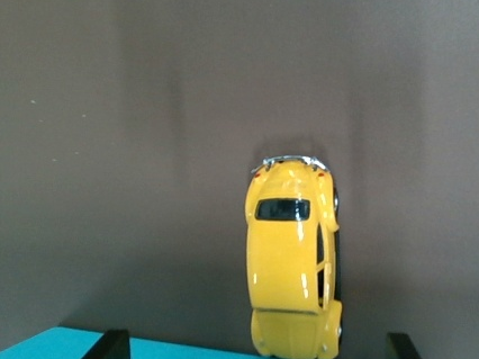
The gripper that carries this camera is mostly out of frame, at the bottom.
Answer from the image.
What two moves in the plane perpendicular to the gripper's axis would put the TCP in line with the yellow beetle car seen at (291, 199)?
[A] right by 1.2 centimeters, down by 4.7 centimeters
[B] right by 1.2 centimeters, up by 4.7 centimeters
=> B
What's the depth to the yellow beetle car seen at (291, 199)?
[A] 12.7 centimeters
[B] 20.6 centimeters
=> B
